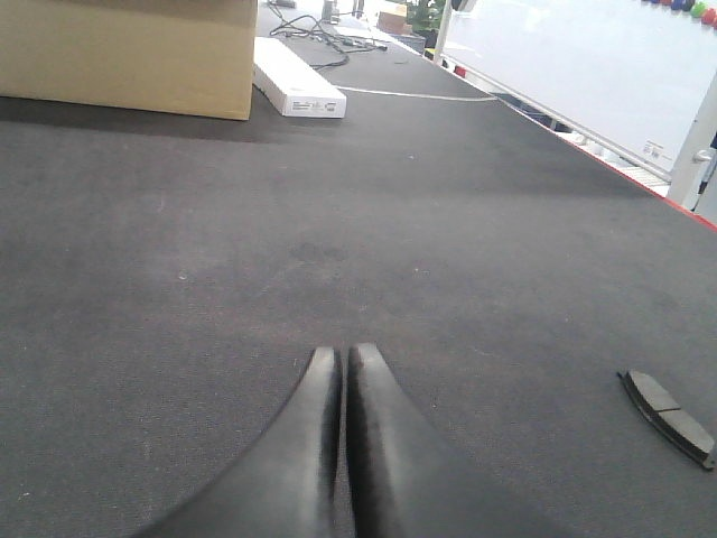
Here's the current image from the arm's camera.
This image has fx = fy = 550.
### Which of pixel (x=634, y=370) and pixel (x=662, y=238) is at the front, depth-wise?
pixel (x=634, y=370)

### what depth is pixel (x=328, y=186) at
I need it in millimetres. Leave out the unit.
856

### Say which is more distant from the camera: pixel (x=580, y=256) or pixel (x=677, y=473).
pixel (x=580, y=256)

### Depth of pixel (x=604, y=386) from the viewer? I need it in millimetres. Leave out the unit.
540

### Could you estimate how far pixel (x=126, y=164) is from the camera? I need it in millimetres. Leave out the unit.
807

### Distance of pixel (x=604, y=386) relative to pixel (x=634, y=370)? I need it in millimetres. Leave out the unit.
56

